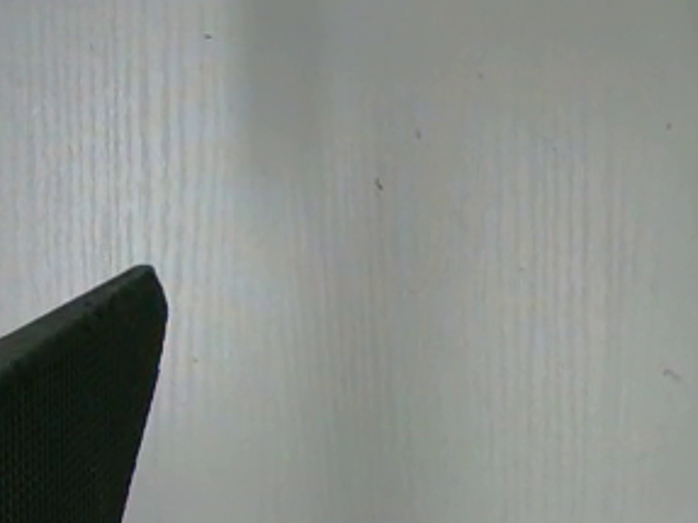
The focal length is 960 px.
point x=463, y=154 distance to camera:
12 in
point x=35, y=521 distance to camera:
4 in
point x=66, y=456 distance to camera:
5 in
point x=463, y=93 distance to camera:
11 in
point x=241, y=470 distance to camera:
12 in
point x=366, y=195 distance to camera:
12 in
